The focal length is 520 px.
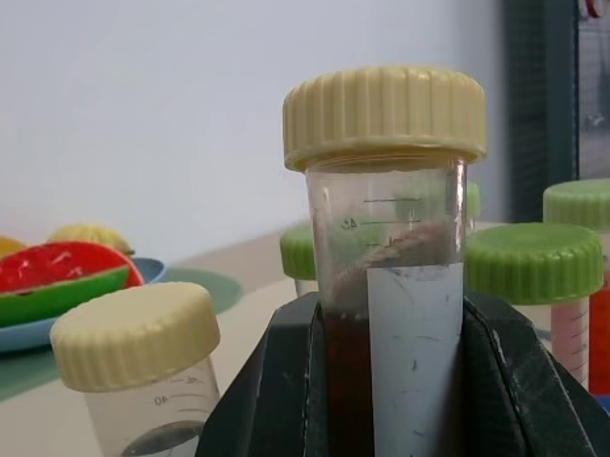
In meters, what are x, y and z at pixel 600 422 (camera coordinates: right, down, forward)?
(0.035, 0.023, 0.057)

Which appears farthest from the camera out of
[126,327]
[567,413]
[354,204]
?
[126,327]

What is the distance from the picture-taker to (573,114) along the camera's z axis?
101.3cm

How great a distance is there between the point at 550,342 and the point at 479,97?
7.4 centimetres

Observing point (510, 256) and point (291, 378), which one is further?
point (510, 256)

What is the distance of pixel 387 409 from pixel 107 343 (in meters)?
0.055

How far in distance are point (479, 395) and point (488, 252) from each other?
0.063m

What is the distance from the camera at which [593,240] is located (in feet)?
0.404

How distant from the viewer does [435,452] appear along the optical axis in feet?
0.243

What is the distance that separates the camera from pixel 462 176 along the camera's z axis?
0.081 m

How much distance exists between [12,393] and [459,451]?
14.67 inches

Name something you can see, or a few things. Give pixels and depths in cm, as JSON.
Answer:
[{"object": "cream cap", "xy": [383, 114], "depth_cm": 7.3}]

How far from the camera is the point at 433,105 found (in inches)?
2.91

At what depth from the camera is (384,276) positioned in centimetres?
7.6

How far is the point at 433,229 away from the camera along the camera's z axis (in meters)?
0.077

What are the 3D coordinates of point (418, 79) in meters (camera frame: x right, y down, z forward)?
(0.016, -0.021, 0.073)

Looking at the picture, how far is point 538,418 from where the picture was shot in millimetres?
57

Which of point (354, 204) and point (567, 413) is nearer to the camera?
point (567, 413)
